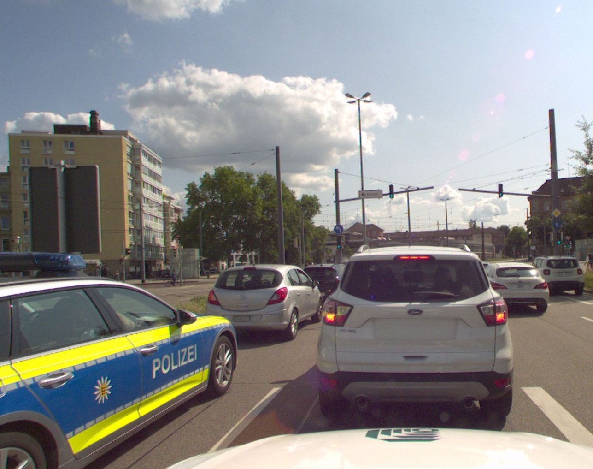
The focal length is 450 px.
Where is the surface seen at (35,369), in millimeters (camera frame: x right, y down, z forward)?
(-1450, 779, 2959)

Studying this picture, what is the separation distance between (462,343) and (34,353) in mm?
2898

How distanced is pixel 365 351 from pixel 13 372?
7.29ft

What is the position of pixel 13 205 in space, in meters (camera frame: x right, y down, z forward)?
(-41.15, -4.03, 79.57)

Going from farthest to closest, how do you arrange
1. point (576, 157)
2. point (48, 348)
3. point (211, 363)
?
1. point (576, 157)
2. point (211, 363)
3. point (48, 348)

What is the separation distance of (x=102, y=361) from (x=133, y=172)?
8531 centimetres

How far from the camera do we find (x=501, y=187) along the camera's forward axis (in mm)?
25899

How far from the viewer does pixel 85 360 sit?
333cm

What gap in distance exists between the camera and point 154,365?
4.10 m

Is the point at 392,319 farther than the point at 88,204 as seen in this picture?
No

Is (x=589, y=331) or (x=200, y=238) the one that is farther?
(x=200, y=238)

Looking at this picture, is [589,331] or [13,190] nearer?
[589,331]

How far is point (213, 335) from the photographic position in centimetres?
513

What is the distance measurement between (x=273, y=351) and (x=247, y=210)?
74.7m

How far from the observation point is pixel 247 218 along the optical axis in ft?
276

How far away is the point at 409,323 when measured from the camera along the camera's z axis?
360cm

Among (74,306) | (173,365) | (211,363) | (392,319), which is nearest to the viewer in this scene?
(392,319)

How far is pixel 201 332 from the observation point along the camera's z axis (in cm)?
491

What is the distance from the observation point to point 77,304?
395 centimetres

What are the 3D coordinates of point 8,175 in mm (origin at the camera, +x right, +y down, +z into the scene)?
(-41780, -8428, 79935)

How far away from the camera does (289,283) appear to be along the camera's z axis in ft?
29.8

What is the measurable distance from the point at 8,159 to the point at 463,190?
75.2m

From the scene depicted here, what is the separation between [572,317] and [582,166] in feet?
38.9
